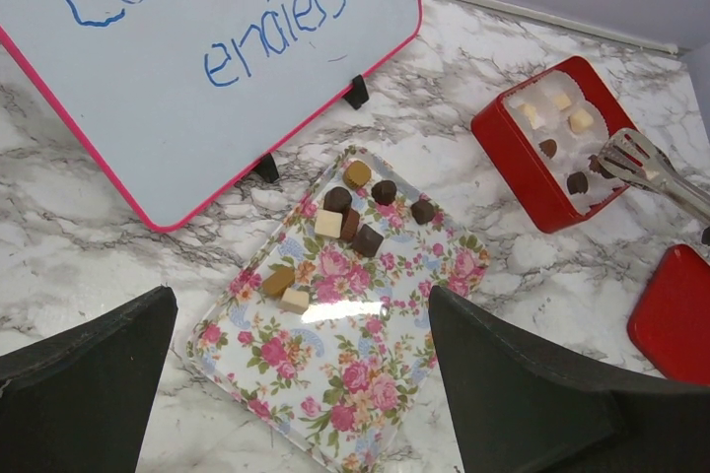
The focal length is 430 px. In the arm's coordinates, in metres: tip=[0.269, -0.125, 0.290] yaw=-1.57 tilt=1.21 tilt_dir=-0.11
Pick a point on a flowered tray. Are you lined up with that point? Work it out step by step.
Flowered tray: at (324, 369)
Going straight down, the gripper lands at: (228, 350)
Offset right in the picture: about 0.094 m
Offset up in the picture: about -0.016 m
Picture right, in the arm's axes = (cos(yaw), sin(yaw)) = (cos(-1.57), sin(-1.57)) = (0.001, -1.000)
Picture up, in the arm's axes = (-sin(yaw), cos(yaw)) = (1.000, 0.001)
Move = offset right * picture right + offset up * picture up = 0.094 * (0.001, -1.000) + (-0.016) * (1.000, 0.001) = (-0.016, -0.094) m
Target = tip + move = (0.269, -0.125) + (-0.016, -0.094) = (0.253, -0.219) m
Distance to move = sqrt((-0.016)^2 + (-0.094)^2) = 0.095 m
Lined up (within 0.02 m)? 0.095 >= 0.02, so no
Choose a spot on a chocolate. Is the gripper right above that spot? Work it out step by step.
Chocolate: at (383, 192)
Going straight down, the gripper lands at: (228, 350)
Offset right in the picture: about 0.156 m
Offset up in the picture: about 0.171 m
Picture right, in the arm's axes = (cos(yaw), sin(yaw)) = (cos(-1.57), sin(-1.57)) = (0.001, -1.000)
Picture up, in the arm's axes = (-sin(yaw), cos(yaw)) = (1.000, 0.001)
Move = offset right * picture right + offset up * picture up = 0.156 * (0.001, -1.000) + 0.171 * (1.000, 0.001) = (0.171, -0.156) m
Target = tip + move = (0.269, -0.125) + (0.171, -0.156) = (0.440, -0.281) m
Distance to move = sqrt(0.171^2 + (-0.156)^2) = 0.231 m
Lined up (within 0.02 m)? 0.231 >= 0.02, so no
